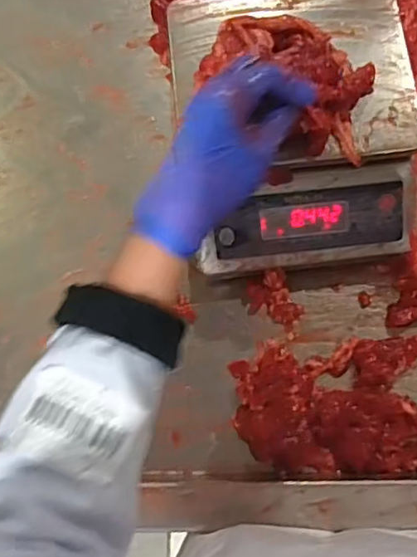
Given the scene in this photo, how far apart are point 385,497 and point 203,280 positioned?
26.6cm

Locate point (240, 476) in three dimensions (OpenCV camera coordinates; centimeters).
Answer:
(3.1, 18.3, 54.9)

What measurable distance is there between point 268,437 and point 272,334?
0.098 metres

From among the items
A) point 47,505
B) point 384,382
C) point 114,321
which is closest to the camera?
point 47,505

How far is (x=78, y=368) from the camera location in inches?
14.08

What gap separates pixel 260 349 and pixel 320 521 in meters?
0.162

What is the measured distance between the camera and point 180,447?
0.562 metres

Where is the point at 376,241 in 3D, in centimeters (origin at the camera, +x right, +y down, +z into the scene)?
(16.6, -3.6, 55.9)

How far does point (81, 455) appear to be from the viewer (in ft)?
1.137

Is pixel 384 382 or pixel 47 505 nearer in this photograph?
pixel 47 505

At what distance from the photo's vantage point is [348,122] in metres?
0.510

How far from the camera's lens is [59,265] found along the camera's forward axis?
25.09 inches

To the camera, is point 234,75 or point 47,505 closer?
point 47,505

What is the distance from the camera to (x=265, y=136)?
398 millimetres

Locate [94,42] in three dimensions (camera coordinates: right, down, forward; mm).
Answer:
(-131, -278, 706)

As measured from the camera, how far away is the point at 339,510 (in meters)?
0.501

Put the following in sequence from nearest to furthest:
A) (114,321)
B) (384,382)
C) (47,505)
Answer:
(47,505), (114,321), (384,382)

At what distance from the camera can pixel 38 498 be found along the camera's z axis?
1.070 feet

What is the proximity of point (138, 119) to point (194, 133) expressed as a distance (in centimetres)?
31.2

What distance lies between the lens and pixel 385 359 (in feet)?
1.786

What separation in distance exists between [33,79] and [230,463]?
19.19 inches

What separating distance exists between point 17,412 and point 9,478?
0.037 metres

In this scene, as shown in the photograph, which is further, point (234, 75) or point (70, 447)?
point (234, 75)
